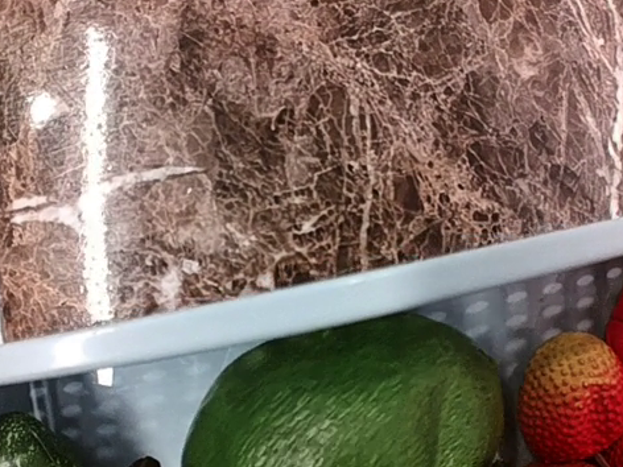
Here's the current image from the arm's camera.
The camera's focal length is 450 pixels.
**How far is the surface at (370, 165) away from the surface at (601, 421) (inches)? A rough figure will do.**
about 4 in

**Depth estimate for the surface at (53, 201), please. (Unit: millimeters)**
about 138 mm

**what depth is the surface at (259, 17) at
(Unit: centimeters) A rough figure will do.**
about 15 cm

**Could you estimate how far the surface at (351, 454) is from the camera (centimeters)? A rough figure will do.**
about 7 cm

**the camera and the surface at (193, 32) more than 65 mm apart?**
yep

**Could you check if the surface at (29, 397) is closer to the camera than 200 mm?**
yep

